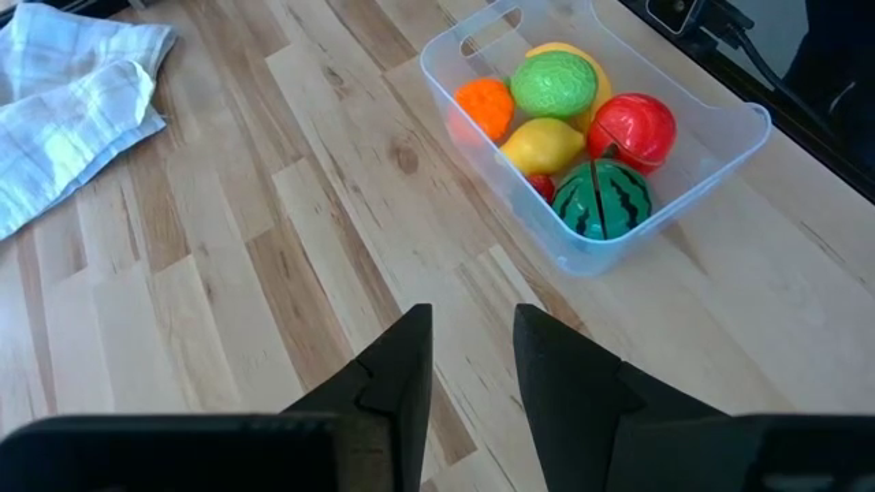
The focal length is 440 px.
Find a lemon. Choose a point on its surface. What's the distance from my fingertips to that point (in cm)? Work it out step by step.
Where the fingertips would meet: at (482, 328), depth ≈ 11.0 cm
Lemon: at (542, 148), depth ≈ 31.1 cm
Ahead = object depth - fingertip depth = 31.1 - 11.0 = 20.1 cm
Right of the fingertips ≈ 6.1 cm
Down from the fingertips ≈ -9.1 cm
Total distance = √(ahead² + right² + down²) = √(20.1² + 6.1² + (-9.1)²) = 22.9 cm
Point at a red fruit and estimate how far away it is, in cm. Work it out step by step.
Pixel: (633, 123)
Edges: (594, 118), (672, 143)
Size in the image = √((672 - 594)² + (143 - 118)²) = 82 px
Physical size ≈ 5.4 cm
Depth = focal length · physical size / size in the image = 440 · 5.4 / 82 = 29.0 cm
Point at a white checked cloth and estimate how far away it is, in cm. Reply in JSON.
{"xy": [79, 62], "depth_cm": 47.1}
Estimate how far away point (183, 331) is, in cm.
34.1
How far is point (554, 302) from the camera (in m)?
0.31
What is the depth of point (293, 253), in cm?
35.4
